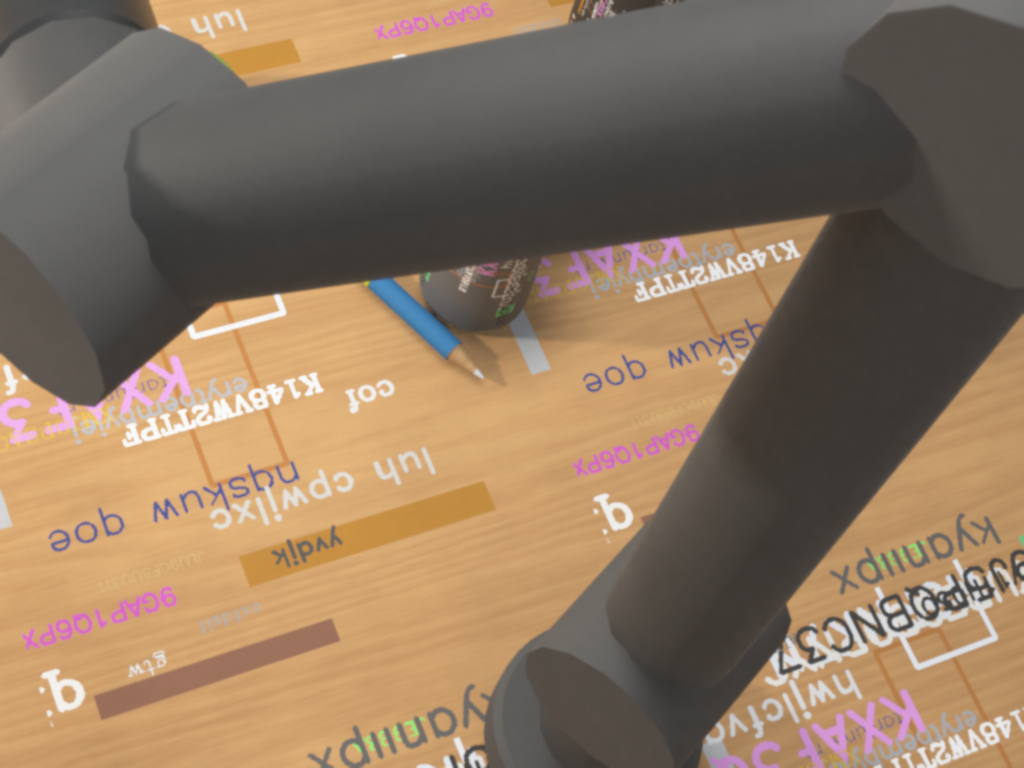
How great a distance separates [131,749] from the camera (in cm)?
96.7

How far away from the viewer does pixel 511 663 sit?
39.13 inches

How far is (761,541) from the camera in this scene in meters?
0.701

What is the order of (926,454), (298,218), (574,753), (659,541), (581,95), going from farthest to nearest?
1. (926,454)
2. (574,753)
3. (659,541)
4. (298,218)
5. (581,95)

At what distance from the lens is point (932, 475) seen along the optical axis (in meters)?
1.135

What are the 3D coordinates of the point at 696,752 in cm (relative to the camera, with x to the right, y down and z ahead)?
(9.6, 19.2, 98.9)

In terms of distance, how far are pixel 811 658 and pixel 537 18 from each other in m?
0.455

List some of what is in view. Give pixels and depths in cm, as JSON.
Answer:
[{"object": "marker", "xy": [423, 323], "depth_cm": 110.0}]

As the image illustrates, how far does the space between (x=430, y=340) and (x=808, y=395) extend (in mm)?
505

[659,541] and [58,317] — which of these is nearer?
[58,317]

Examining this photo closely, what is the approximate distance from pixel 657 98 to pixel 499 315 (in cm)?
59.4

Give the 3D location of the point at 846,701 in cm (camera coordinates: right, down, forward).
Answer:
(18.7, 17.7, 105.6)

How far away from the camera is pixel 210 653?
99.8 centimetres

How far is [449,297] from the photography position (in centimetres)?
109.0

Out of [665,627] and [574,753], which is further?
[574,753]

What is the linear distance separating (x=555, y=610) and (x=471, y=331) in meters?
0.176

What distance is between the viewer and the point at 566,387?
3.654ft

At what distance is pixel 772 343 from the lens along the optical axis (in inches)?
24.89
